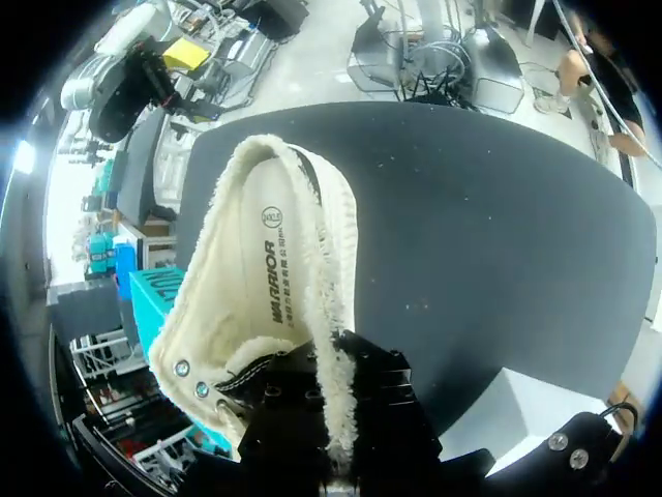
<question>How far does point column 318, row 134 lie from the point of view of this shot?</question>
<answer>304 mm</answer>
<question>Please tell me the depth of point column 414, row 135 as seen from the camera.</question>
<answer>249 mm</answer>
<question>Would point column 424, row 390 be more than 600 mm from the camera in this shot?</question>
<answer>No</answer>
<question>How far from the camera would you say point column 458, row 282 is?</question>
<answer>243 mm</answer>
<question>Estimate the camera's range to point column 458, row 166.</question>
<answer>231 mm</answer>
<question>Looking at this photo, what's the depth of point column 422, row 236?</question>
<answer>258 mm</answer>
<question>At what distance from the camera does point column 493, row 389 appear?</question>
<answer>208 mm</answer>
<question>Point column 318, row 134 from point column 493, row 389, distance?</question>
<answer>469 mm</answer>
